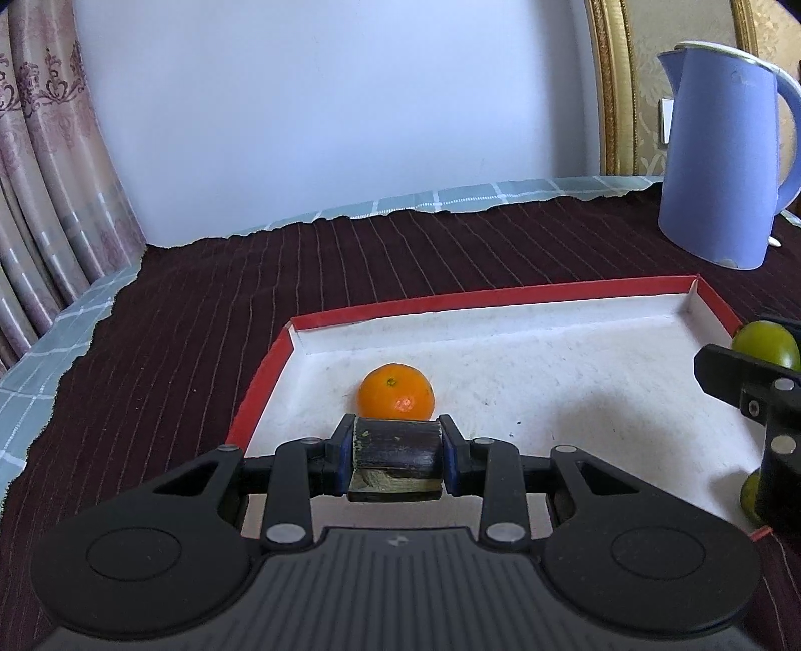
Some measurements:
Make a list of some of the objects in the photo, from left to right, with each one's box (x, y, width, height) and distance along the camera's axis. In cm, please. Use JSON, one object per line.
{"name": "white tray with red rim", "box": [227, 276, 537, 260], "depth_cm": 20.8}
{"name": "orange fruit", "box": [357, 363, 78, 57], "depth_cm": 19.1}
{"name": "gold frame", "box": [585, 0, 52, 175], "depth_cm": 45.7}

